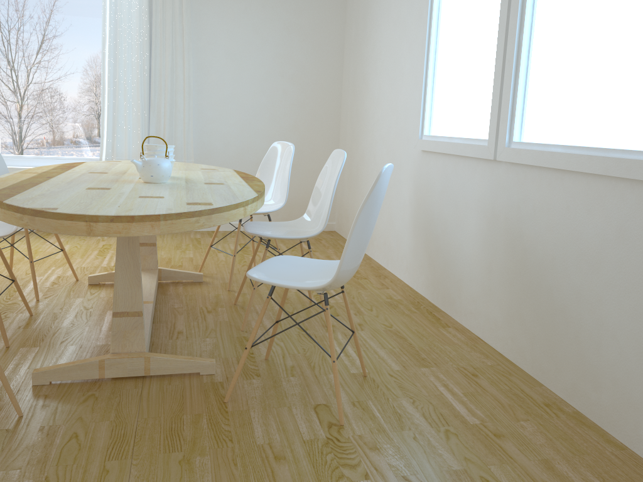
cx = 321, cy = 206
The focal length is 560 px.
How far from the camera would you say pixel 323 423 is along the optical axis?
1930mm

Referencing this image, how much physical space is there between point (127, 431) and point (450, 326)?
68.5 inches

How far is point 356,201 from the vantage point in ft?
15.7

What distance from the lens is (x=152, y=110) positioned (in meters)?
4.78

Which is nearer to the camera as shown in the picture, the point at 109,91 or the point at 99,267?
the point at 99,267

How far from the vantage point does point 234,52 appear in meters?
4.96

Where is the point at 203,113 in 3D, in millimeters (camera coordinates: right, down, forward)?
(-1054, -830, 4974)

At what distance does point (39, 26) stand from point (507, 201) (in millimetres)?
4089

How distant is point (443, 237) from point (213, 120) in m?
2.64

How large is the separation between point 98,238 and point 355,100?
2466 millimetres

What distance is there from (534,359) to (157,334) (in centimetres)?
171

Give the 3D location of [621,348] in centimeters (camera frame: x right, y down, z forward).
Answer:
(103, 49, 190)

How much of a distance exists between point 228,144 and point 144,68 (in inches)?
37.9

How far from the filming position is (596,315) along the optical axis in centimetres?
202

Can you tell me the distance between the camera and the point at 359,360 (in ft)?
8.07

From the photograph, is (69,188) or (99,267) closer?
(69,188)

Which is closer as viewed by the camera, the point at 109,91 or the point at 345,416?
the point at 345,416

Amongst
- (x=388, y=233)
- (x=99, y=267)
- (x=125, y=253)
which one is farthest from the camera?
(x=388, y=233)

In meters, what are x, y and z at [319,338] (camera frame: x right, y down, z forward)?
(-0.01, 0.64, 2.69)

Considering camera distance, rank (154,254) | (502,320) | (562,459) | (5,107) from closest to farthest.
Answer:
(562,459) < (502,320) < (154,254) < (5,107)

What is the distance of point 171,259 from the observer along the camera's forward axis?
404 cm

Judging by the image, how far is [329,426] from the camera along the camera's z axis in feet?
6.27

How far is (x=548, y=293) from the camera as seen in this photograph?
7.50ft
